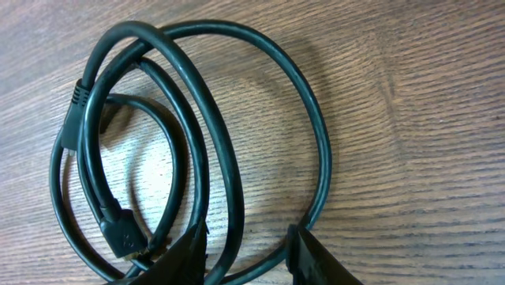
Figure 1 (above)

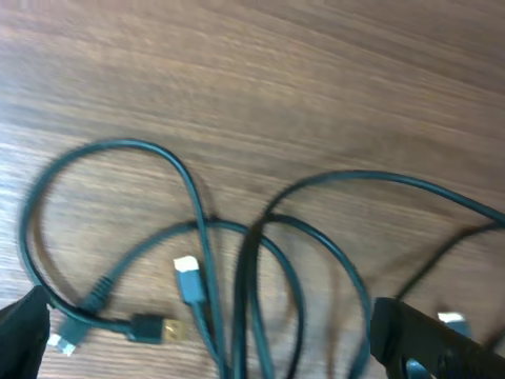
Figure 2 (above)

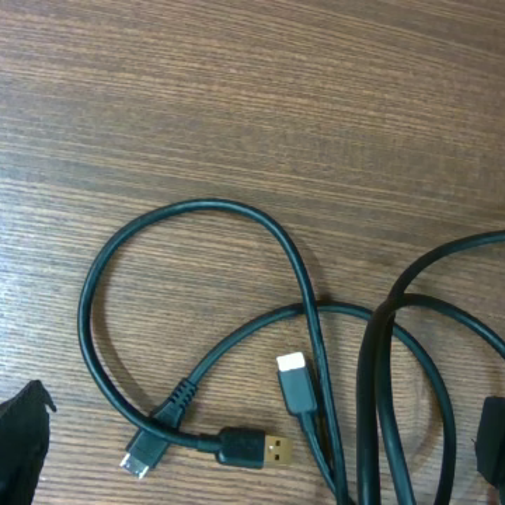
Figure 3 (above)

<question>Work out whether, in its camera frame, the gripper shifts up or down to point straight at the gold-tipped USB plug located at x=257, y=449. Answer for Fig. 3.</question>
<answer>Down</answer>
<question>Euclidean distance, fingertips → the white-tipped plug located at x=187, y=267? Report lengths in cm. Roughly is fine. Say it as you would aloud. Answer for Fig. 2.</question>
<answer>Eleven centimetres</answer>
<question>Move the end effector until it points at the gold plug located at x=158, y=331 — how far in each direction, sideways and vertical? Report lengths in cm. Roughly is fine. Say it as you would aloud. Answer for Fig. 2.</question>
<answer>Left by three centimetres, down by eight centimetres</answer>
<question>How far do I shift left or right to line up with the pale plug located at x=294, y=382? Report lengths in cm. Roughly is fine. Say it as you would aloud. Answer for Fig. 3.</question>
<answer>Right by one centimetre</answer>
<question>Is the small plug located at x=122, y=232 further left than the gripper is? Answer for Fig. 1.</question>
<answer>Yes</answer>
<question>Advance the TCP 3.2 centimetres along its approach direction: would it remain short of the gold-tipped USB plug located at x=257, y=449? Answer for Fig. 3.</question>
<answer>Yes</answer>
